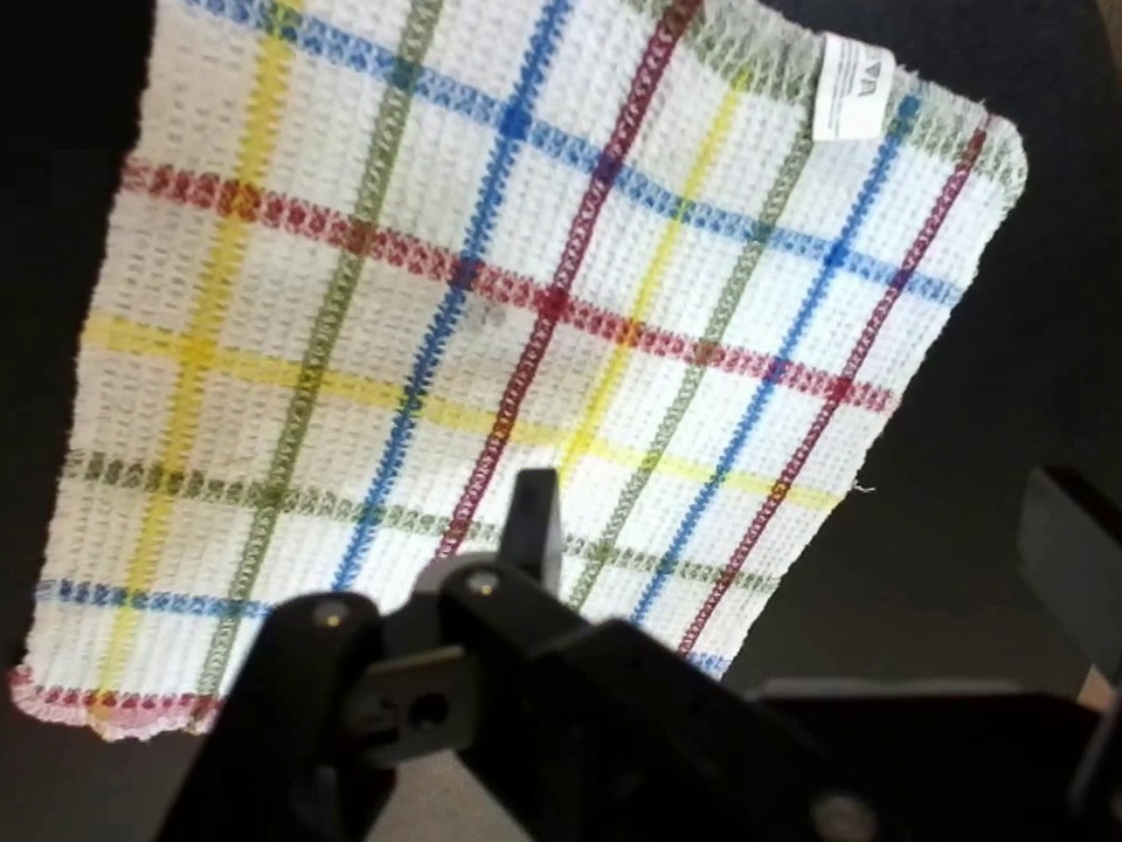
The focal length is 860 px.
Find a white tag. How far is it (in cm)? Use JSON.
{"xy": [853, 89], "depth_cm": 25.2}
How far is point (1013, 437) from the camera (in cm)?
35.4
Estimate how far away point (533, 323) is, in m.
0.257
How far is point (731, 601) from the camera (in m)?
0.346
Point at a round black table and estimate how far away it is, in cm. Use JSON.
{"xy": [1034, 329], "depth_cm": 32.6}
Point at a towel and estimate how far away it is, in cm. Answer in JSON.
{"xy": [352, 352], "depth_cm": 24.2}
